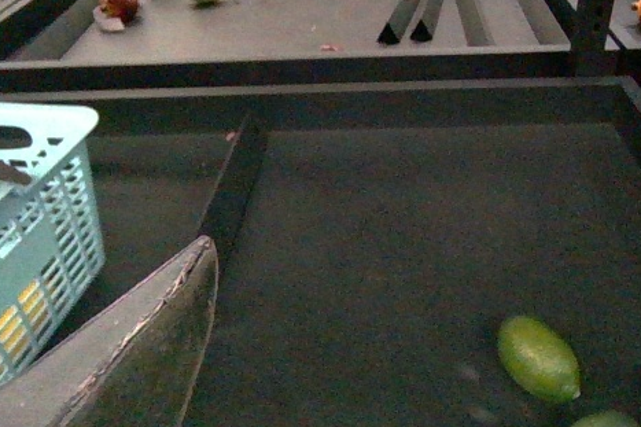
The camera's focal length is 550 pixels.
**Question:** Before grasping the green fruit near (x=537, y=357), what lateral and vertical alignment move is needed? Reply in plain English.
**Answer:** Correction is 116 millimetres to the right and 337 millimetres down.

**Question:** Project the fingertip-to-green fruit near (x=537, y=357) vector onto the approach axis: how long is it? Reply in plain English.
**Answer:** About 242 millimetres, forward only.

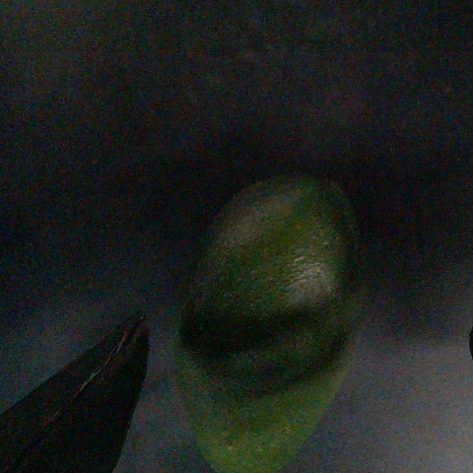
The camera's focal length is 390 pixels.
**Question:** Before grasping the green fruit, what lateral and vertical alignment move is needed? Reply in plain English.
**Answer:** Correction is 10 millimetres to the left and 7 millimetres up.

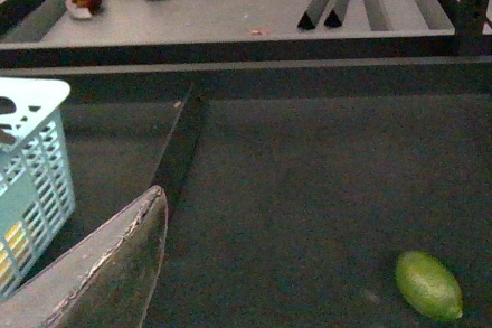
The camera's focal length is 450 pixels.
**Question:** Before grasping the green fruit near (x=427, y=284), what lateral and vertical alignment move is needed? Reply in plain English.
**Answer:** Correction is 116 millimetres to the right and 337 millimetres down.

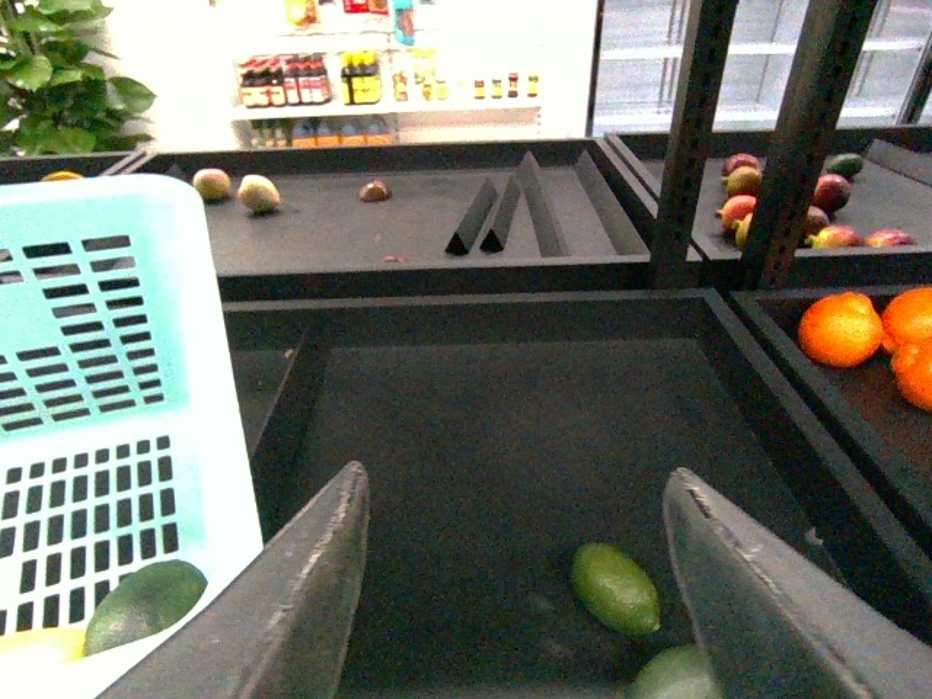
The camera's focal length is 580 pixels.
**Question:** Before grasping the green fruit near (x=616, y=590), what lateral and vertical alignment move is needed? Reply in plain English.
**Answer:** Correction is 115 millimetres to the right and 337 millimetres down.

